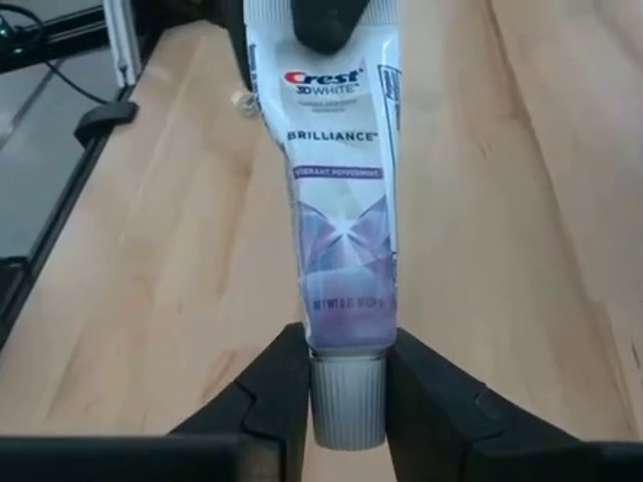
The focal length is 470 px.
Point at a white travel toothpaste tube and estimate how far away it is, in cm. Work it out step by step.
Pixel: (329, 96)
Edges: (324, 55), (355, 449)
Span in pixels = sqrt((355 - 324)**2 + (449 - 55)**2) = 395 px
Real span ~ 7.7 cm
Depth = focal length * real span / span in pixels = 470 * 7.7 / 395 = 9.2 cm
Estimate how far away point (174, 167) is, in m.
0.36
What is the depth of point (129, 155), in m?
0.39
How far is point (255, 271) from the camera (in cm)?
27.3
